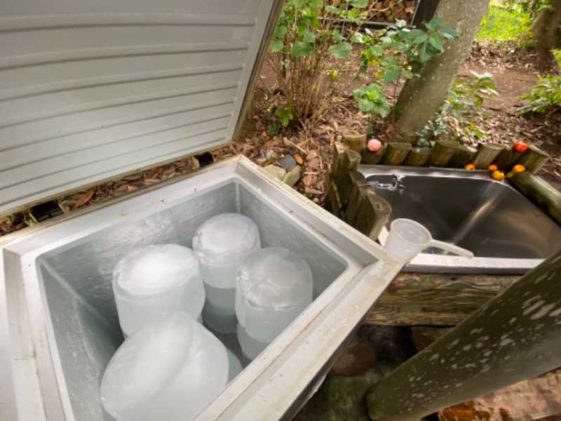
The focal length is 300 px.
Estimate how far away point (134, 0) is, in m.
0.439
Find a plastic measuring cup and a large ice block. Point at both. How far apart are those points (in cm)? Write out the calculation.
Plastic measuring cup: pixel (416, 241), depth ≈ 95.6 cm
Large ice block: pixel (271, 292), depth ≈ 63.6 cm
Offset in the image plane ≈ 46.4 cm
Depth offset = 95.6 − 63.6 = 32.0 cm
Straight-line distance = √(offset in the image plane² + depth offset²) = √(46.4² + 32.0²) = 56.4 cm
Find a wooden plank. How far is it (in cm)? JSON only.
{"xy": [435, 297], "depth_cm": 95.7}
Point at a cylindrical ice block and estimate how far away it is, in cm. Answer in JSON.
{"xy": [224, 264], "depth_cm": 70.9}
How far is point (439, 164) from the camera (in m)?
1.262
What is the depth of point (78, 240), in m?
0.609
